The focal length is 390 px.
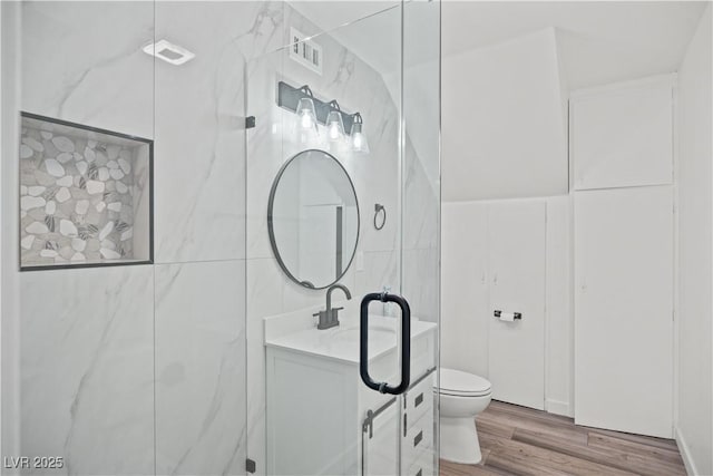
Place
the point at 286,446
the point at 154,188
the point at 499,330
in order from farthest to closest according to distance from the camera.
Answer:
the point at 499,330 > the point at 286,446 > the point at 154,188

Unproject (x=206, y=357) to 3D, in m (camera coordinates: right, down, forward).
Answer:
(-0.54, 0.43, 1.41)

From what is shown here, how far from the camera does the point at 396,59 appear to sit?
1173 millimetres

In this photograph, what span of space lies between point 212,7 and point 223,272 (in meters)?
0.98

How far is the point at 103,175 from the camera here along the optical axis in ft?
3.45

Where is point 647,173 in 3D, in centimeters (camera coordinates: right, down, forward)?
(197, -44, 267)

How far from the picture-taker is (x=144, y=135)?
1198 mm

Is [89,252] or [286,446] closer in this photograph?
[89,252]

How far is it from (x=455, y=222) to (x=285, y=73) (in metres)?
2.39

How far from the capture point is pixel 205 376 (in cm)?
141

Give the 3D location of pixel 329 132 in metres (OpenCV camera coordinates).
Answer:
(-0.09, -0.35, 1.28)

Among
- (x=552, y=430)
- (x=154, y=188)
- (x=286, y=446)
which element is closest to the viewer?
(x=154, y=188)

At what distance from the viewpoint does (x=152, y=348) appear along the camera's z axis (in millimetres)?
1223

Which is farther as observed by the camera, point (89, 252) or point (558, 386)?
point (558, 386)

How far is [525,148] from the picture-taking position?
2867mm

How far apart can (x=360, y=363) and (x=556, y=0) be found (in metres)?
1.94

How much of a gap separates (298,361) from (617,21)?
2290 millimetres

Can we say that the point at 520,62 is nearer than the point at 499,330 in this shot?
Yes

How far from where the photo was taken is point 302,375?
4.71 feet

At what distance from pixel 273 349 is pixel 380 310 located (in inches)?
21.1

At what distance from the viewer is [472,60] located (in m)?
2.49

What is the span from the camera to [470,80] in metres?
2.62

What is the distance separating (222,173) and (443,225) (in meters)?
2.44
